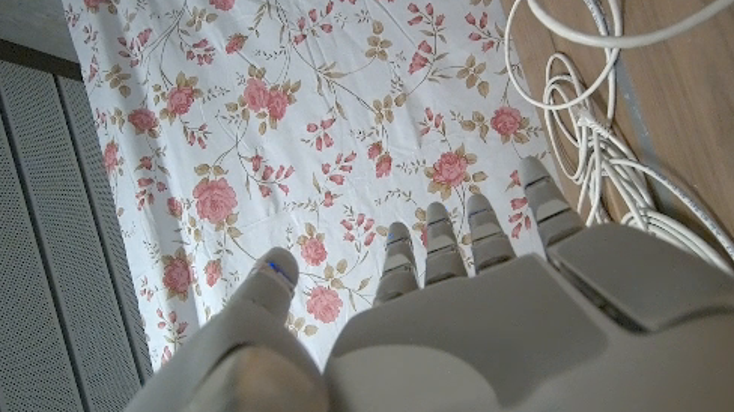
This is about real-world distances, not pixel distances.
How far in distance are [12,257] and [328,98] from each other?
1.21 m

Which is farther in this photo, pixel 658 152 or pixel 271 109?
pixel 271 109

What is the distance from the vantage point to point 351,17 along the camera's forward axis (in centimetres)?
61.6

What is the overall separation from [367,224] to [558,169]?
0.33 meters

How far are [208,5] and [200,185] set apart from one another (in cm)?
33.9

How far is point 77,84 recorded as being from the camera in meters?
1.51

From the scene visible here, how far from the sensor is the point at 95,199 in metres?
1.43

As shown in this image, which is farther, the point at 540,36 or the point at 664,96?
the point at 540,36

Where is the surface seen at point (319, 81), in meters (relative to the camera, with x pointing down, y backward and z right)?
(-0.214, -0.630, -0.085)

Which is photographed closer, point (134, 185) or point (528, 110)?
point (528, 110)

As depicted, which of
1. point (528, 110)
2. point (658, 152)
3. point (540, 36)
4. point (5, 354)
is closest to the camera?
point (658, 152)

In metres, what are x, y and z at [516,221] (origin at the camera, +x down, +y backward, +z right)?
(0.024, -0.537, 0.251)

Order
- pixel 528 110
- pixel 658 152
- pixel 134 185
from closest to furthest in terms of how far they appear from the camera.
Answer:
pixel 658 152 → pixel 528 110 → pixel 134 185

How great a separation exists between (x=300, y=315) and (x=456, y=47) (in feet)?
1.70

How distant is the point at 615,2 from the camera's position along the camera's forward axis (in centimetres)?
24.0

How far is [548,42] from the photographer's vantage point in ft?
1.32

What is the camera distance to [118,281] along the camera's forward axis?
140.4 cm

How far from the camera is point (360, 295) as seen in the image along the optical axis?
23.63 inches

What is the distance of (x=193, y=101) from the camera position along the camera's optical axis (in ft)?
2.28

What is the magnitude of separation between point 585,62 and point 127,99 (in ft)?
2.75

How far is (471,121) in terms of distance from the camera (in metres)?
0.56

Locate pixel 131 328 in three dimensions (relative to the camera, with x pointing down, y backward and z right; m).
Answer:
(0.430, -1.386, -0.892)

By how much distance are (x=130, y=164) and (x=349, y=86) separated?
1.582 feet
